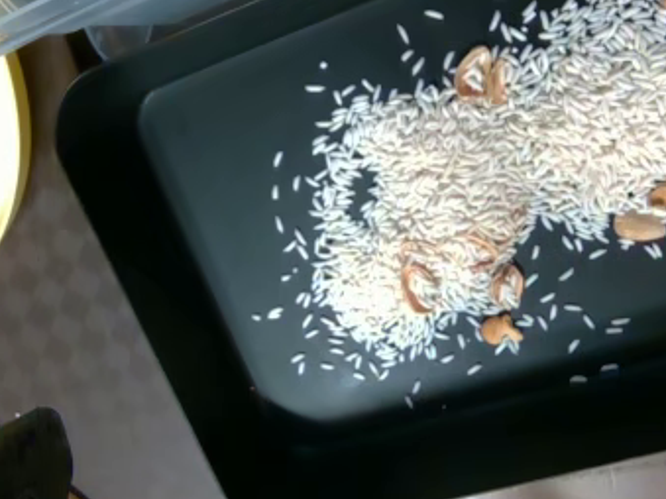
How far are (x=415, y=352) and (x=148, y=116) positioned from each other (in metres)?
0.141

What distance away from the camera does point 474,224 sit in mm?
238

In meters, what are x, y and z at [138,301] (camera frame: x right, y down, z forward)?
(-0.070, 0.019, 0.237)

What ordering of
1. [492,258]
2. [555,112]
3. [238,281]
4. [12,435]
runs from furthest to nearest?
[238,281]
[492,258]
[555,112]
[12,435]

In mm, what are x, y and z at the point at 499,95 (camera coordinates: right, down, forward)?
(60, -55, 223)

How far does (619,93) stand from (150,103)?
17.4 centimetres

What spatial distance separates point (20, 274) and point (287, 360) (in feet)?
0.399

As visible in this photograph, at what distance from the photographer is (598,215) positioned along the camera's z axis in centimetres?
22.9

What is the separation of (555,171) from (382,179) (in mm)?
64

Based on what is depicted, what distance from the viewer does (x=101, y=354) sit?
28.9 cm

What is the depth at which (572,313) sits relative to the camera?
0.799 feet

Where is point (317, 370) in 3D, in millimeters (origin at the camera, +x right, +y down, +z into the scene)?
(-6, 51, 273)

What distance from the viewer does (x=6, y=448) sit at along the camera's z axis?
8.5 centimetres

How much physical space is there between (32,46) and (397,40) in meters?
0.141

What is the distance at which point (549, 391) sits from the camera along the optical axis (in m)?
0.255

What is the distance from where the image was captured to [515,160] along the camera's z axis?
0.228 metres

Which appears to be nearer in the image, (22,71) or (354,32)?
(354,32)

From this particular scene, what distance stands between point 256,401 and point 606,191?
16.8 centimetres

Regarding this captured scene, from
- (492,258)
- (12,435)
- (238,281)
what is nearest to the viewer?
(12,435)

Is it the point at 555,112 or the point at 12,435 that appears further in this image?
the point at 555,112

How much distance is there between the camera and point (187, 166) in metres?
0.255

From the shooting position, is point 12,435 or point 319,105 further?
point 319,105

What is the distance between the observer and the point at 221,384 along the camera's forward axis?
26.9 cm
